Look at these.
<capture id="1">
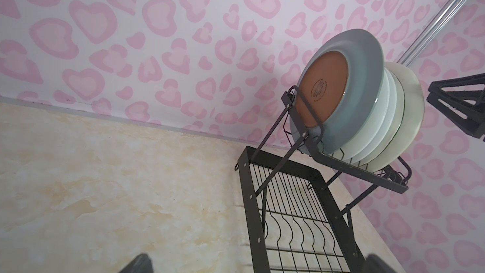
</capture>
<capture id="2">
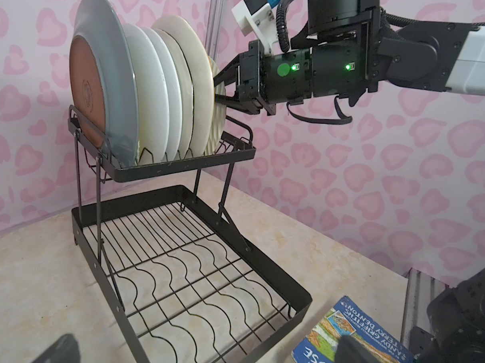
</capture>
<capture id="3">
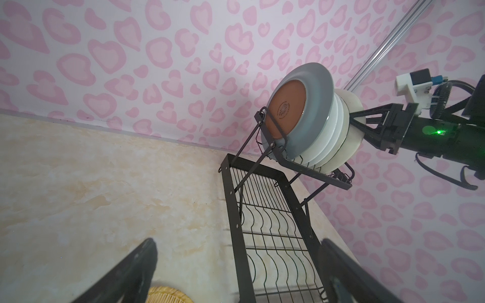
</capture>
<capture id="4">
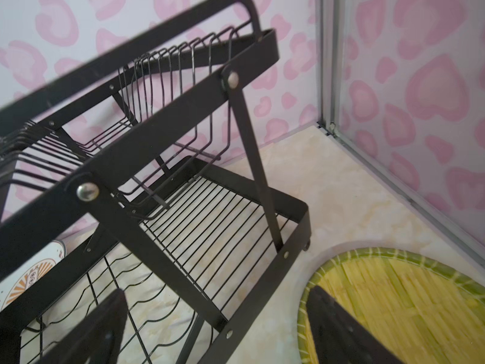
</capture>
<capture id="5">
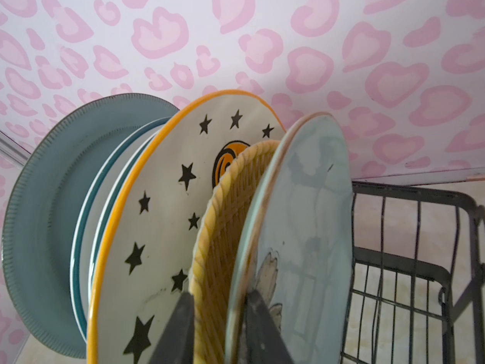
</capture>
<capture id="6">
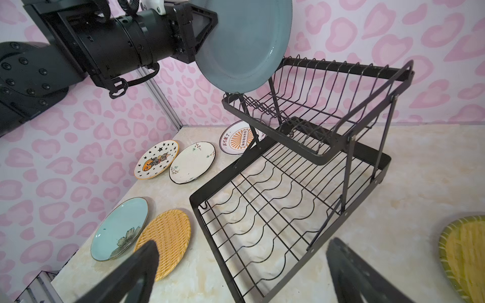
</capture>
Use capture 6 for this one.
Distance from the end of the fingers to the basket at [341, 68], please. Approximately 36.2 centimetres.
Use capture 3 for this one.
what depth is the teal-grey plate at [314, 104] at It's about 32.6 centimetres away.
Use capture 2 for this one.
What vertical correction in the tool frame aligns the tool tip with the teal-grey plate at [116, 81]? Should be 6.1 centimetres up.
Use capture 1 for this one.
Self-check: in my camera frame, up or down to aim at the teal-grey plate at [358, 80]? Move the hand up.
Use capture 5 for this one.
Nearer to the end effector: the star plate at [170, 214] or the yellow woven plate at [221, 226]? The yellow woven plate.
